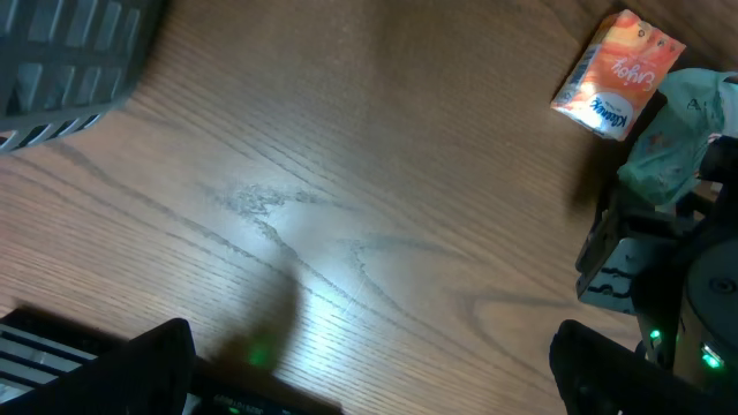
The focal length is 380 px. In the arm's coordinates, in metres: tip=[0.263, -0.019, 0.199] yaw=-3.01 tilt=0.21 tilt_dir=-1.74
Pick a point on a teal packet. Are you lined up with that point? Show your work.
Teal packet: pixel (695, 117)
Where the gripper would land: (353, 181)
Gap right in the image ≈ 0.237 m
Gap up in the image ≈ 0.055 m
Image right, in the arm's axes = (cos(yaw), sin(yaw)) = (cos(-3.01), sin(-3.01)) = (-0.991, -0.131)
Image up, in the arm's axes = (-sin(yaw), cos(yaw)) = (0.131, -0.991)
Move = gap right × image right + gap up × image up = 0.237 × (-0.991, -0.131) + 0.055 × (0.131, -0.991) = (-0.228, -0.086) m
New position = tip + move = (0.263, -0.019) + (-0.228, -0.086) = (0.035, -0.105) m
Distance to move = √((-0.228)² + (-0.086)²) = 0.244 m
Lined up (within 0.02 m)? 0.244 ≥ 0.02, so no
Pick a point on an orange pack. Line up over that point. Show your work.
Orange pack: pixel (631, 53)
Where the gripper would land: (353, 181)
Gap right in the image ≈ 0.187 m
Gap up in the image ≈ 0.096 m
Image right, in the arm's axes = (cos(yaw), sin(yaw)) = (cos(-3.01), sin(-3.01)) = (-0.991, -0.131)
Image up, in the arm's axes = (-sin(yaw), cos(yaw)) = (0.131, -0.991)
Move = gap right × image right + gap up × image up = 0.187 × (-0.991, -0.131) + 0.096 × (0.131, -0.991) = (-0.173, -0.120) m
New position = tip + move = (0.263, -0.019) + (-0.173, -0.120) = (0.090, -0.139) m
Distance to move = √((-0.173)² + (-0.120)²) = 0.211 m
Already lined up (within 0.02 m)? 0.211 ≥ 0.02, so no
